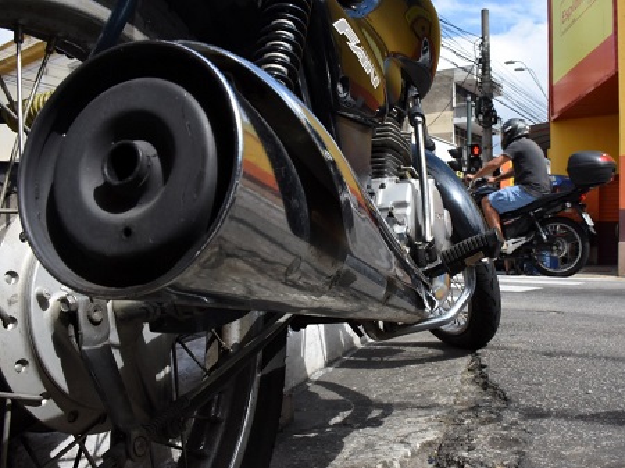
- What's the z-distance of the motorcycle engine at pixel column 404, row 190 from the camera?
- 3.15 meters
